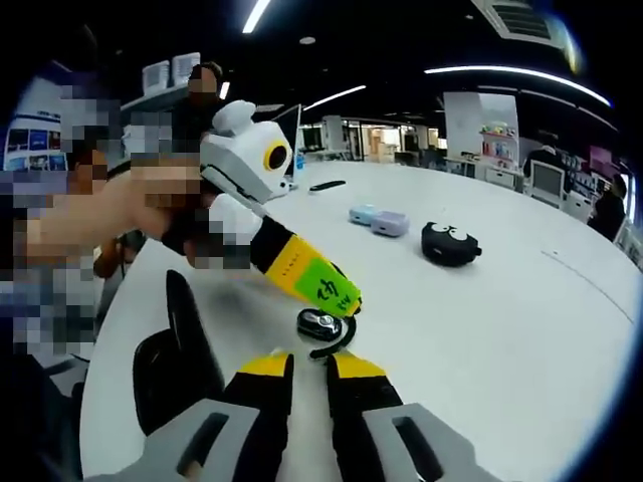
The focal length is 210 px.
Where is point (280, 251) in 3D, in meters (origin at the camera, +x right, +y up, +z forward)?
(-0.017, 0.001, 0.108)

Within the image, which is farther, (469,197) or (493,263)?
(469,197)

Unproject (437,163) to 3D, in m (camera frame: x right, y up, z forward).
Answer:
(2.880, 2.122, 4.017)

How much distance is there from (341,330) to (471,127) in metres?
5.07

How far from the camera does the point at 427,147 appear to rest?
172.53 inches

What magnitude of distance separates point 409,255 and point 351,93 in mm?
5627

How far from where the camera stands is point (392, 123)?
4.41 m

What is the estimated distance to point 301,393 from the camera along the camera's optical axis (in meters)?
0.10

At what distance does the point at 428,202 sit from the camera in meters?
0.41

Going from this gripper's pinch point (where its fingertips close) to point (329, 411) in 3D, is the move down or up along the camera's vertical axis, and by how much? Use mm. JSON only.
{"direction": "down", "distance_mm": 31}

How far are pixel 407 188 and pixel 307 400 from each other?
0.58 meters

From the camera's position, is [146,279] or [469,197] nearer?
[146,279]

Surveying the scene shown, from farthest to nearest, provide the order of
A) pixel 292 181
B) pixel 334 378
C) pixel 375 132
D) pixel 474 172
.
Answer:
pixel 375 132 > pixel 474 172 > pixel 292 181 > pixel 334 378

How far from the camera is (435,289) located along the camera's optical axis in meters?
0.17

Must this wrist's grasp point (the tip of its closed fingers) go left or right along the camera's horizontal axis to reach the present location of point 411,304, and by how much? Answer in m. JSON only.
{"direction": "right", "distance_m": 0.069}

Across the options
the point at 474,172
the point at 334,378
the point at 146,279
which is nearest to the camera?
the point at 334,378

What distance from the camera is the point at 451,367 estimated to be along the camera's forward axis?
3.98 inches

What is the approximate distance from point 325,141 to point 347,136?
0.58 metres

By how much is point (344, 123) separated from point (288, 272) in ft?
18.46

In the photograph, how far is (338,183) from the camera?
22.08 inches

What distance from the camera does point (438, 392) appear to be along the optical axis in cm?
8.9

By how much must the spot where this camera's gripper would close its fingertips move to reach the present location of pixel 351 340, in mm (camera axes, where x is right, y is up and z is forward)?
(14, -5, 9)

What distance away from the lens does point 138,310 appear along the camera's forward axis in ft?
0.57

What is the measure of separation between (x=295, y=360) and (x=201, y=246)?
0.326 feet

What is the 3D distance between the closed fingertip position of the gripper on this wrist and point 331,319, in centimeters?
1.8

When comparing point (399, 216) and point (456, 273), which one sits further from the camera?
point (399, 216)

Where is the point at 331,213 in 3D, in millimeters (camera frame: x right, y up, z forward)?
(31, 74, 380)
